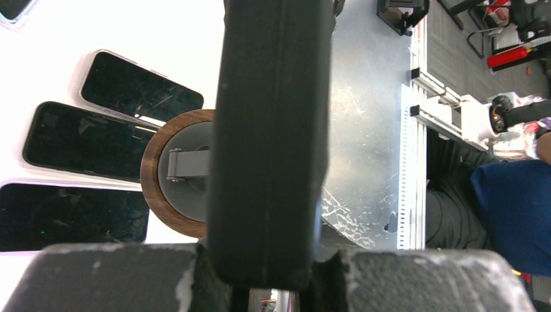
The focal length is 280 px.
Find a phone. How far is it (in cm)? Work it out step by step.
Position in the image: (83, 142)
Edges: (81, 173), (96, 113)
Size in the image = √((96 - 81)² + (173 - 113)²) = 62 px
True size ≈ 7.3 cm
Distance from the camera = focal length × true size / size in the image = 280 × 7.3 / 62 = 33.0 cm
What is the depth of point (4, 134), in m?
0.30
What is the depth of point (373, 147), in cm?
65.2
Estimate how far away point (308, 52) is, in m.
0.06
